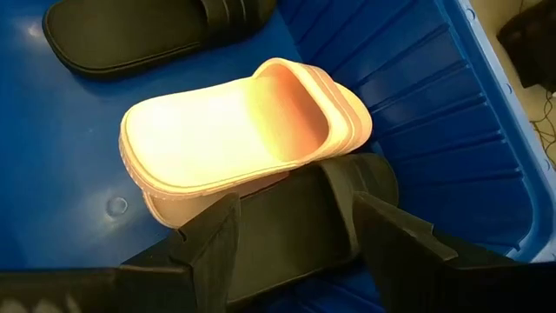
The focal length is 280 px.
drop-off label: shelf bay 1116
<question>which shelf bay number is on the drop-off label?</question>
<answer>the label says shelf bay 1116.</answer>
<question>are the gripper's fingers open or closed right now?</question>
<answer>open</answer>
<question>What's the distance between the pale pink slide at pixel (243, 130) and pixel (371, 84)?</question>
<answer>0.167 m.</answer>
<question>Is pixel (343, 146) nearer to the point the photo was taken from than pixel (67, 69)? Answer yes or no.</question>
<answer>Yes.</answer>
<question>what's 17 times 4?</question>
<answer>68</answer>
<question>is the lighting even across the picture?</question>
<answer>no, bright in the middle, darker at the edges</answer>
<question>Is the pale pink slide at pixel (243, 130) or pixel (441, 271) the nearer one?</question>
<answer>Pixel (441, 271).</answer>
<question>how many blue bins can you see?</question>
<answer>there's one blue bin.</answer>
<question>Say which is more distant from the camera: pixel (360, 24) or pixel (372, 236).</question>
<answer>Pixel (360, 24).</answer>
